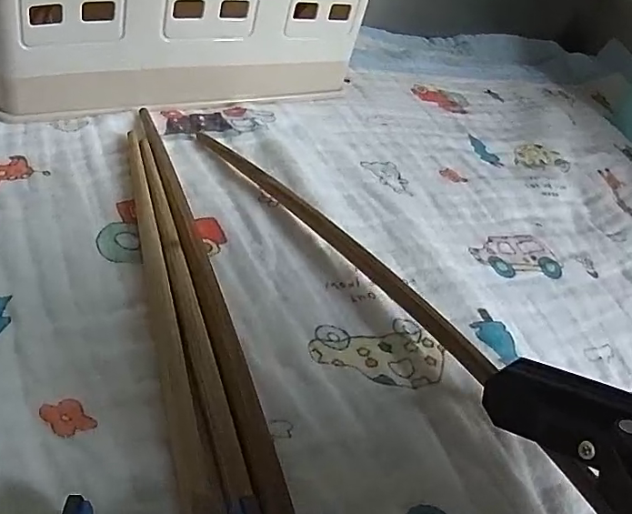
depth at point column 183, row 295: 167 millimeters.
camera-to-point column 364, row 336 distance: 183 millimeters.
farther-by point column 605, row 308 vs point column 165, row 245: 65 millimeters.
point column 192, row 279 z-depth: 176 millimeters.
